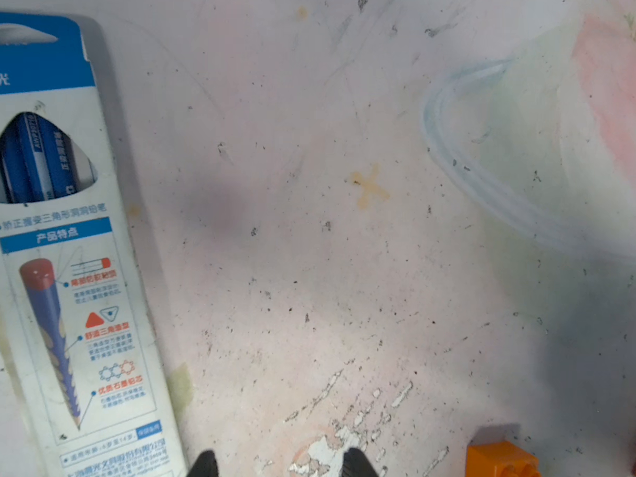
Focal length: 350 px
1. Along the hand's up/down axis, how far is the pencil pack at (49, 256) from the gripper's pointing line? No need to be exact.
3 centimeters up
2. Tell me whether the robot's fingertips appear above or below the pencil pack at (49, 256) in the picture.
below
